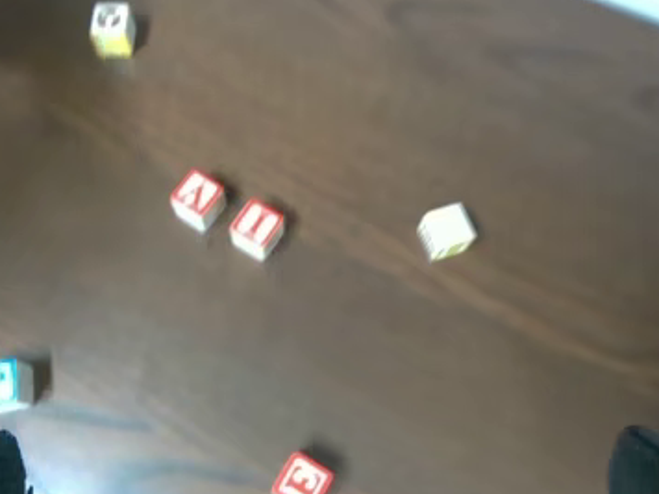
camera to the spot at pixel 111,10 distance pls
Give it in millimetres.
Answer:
Approximately 516 mm
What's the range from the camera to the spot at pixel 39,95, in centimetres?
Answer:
Approximately 51.6 cm
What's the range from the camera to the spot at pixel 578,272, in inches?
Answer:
Approximately 19.1 in
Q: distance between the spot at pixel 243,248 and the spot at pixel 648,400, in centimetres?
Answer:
Approximately 32.5 cm
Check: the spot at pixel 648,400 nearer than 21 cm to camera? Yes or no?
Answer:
No
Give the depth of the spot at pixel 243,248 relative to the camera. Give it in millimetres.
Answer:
Approximately 469 mm
